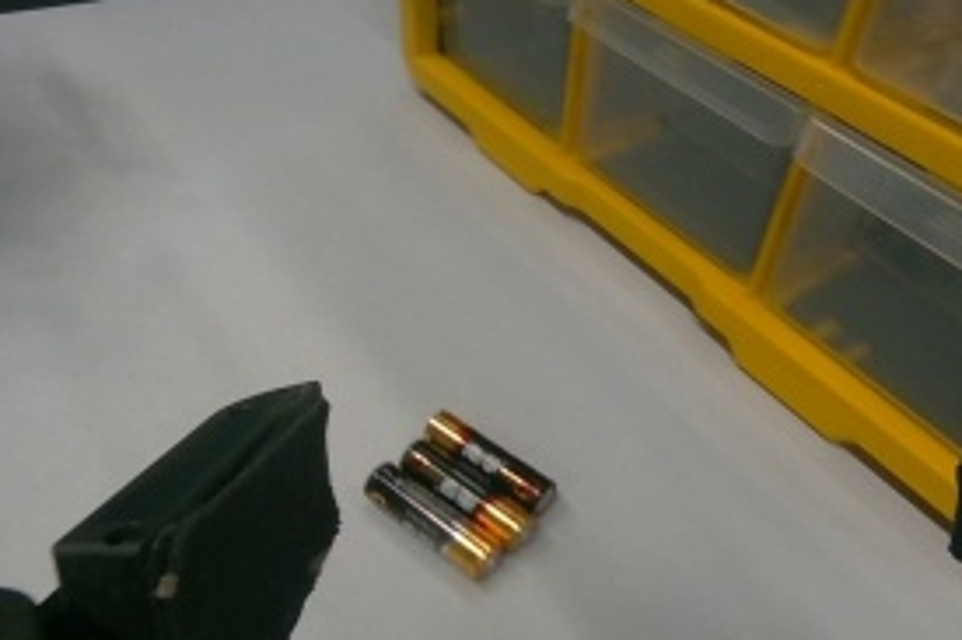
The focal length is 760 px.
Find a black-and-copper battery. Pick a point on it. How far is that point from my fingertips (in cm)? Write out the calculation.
Where the fingertips would meet: at (625, 428), depth ≈ 11.2 cm
Black-and-copper battery: at (414, 505), depth ≈ 24.2 cm
Ahead = object depth − fingertip depth = 24.2 − 11.2 = 13.0 cm
Right of the fingertips ≈ -5.7 cm
Down from the fingertips ≈ 3.2 cm
Straight-line distance = √(ahead² + right² + down²) = √(13.0² + (-5.7)² + 3.2²) = 14.6 cm
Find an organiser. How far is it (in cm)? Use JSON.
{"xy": [687, 138], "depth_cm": 30.1}
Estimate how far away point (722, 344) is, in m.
0.32
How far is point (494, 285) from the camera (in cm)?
33.6
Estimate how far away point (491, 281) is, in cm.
33.7
